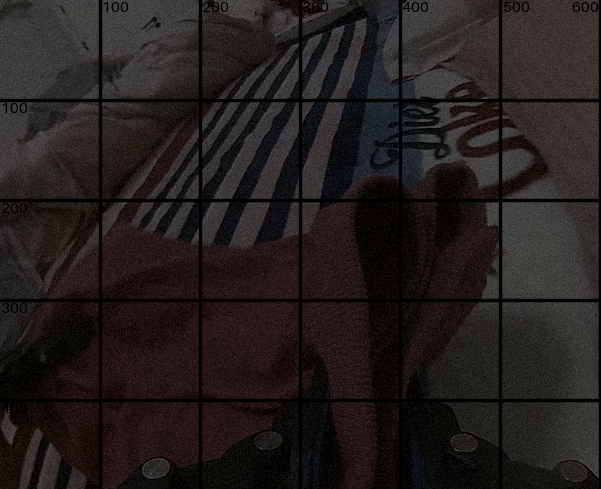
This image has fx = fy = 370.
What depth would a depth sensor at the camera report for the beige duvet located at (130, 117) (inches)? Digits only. 29.1
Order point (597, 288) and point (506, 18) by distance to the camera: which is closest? point (597, 288)
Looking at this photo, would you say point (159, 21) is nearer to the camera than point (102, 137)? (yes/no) No
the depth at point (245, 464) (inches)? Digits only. 2.6
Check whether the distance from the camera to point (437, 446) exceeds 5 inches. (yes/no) No
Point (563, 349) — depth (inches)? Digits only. 5.8
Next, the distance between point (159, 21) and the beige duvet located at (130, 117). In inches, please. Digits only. 97.0
